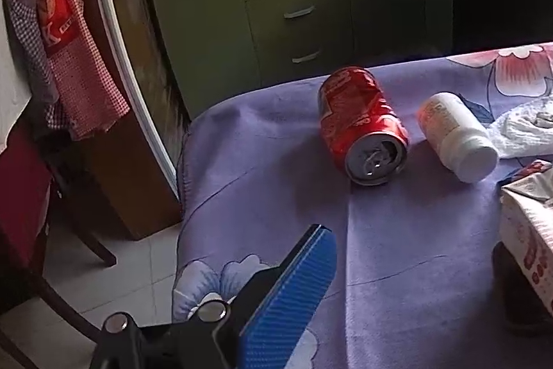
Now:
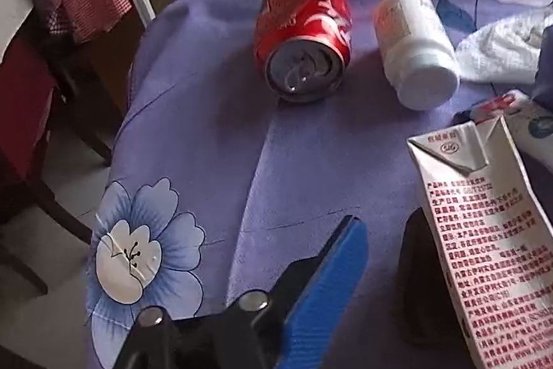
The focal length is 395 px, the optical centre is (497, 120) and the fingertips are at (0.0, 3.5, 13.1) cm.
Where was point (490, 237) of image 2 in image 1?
out of view
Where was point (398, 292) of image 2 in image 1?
[497, 304]
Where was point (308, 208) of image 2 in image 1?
[401, 262]
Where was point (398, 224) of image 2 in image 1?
[479, 261]
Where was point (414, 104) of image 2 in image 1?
[468, 179]
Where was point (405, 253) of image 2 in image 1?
[497, 274]
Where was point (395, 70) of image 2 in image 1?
[452, 154]
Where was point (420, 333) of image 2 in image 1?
[524, 322]
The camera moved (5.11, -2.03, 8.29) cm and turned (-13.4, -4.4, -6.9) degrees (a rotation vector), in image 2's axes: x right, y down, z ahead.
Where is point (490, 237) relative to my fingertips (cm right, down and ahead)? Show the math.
In image 1: out of view, so can't triangulate
Depth by eye ~ 12.1 cm
Right of the camera = (x - centre x) * depth / focal length = (490 - 497) * 12.1 / 395 = -0.2 cm
Down from the camera = (y - centre y) * depth / focal length = (237 - 120) * 12.1 / 395 = 3.6 cm
Offset = (right, down, depth) - fingertips = (-0.2, 3.6, 12.1) - (0.0, 3.5, 13.1) = (-0.2, 0.1, -1.0) cm
Is that point where the fingertips would close? yes
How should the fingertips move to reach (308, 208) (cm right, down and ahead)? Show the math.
In image 1: (401, 262)
Lens distortion: too large to triangulate
Depth by eye ~ 20.1 cm
Right of the camera ~ -10.7 cm
Down from the camera ~ 5.0 cm
Offset = (right, down, depth) - fingertips = (-10.7, 5.0, 20.1) - (0.0, 3.5, 13.1) = (-10.7, 1.5, 7.0) cm
Is that point where the fingertips would close? no
